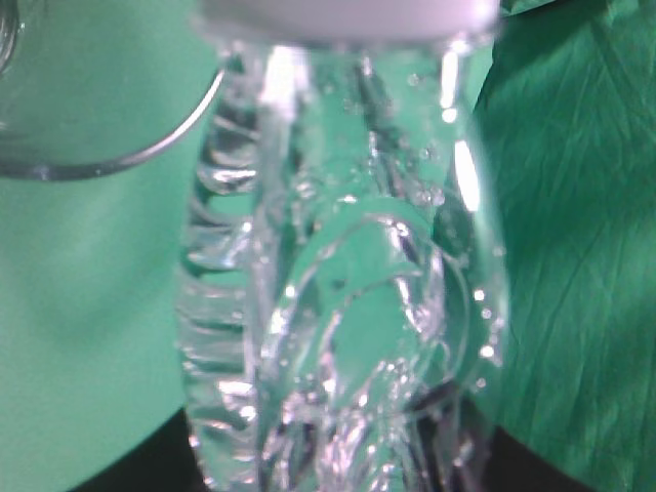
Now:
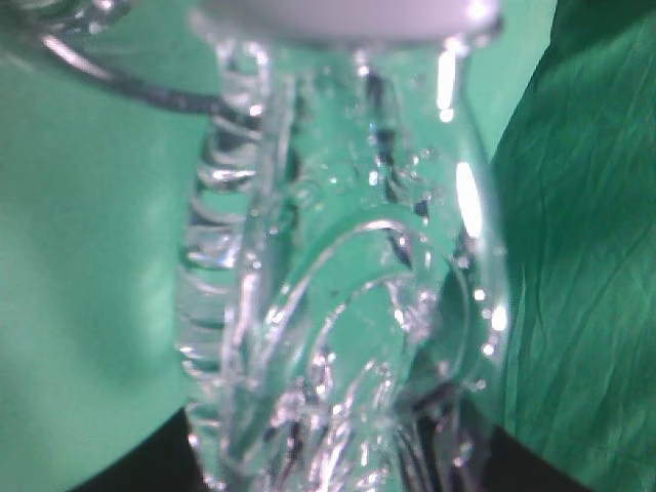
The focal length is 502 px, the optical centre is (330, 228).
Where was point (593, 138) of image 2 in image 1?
[544, 148]
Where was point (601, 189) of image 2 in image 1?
[555, 194]
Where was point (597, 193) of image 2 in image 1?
[551, 199]
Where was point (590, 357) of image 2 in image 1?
[561, 357]
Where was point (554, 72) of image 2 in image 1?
[501, 89]
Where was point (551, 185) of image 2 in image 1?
[509, 195]
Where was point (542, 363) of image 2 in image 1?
[516, 367]
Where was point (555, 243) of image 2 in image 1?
[517, 250]
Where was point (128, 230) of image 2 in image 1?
[72, 277]
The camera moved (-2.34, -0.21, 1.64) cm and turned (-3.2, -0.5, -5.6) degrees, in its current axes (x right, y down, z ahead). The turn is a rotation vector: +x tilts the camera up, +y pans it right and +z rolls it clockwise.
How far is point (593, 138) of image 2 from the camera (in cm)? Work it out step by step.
In image 1: (544, 148)
Lens distortion: small
Without the rotation = (544, 148) rotated by (3.2, 0.5, 5.6) degrees = (559, 141)
Shift in x = 559 - 593 = -34 px
Pixels from centre = 559 - 330 = 229 px
Depth = (focal length * move right - pixels from centre * move ahead) / shift = (502 * (-2.34) - 229 * 1.64) / (-34) = (-1174.68 - 375.56) / (-34) = -1550.24 / (-34) = 45.6 cm
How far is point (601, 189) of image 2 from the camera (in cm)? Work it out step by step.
In image 1: (555, 194)
Lens distortion: small
Without the rotation = (555, 194) rotated by (3.2, 0.5, 5.6) degrees = (565, 188)
Shift in x = 565 - 601 = -36 px
Pixels from centre = 565 - 330 = 235 px
Depth = (focal length * move right - pixels from centre * move ahead) / shift = (502 * (-2.34) - 235 * 1.64) / (-36) = (-1174.68 - 385.4) / (-36) = -1560.08 / (-36) = 43.3 cm
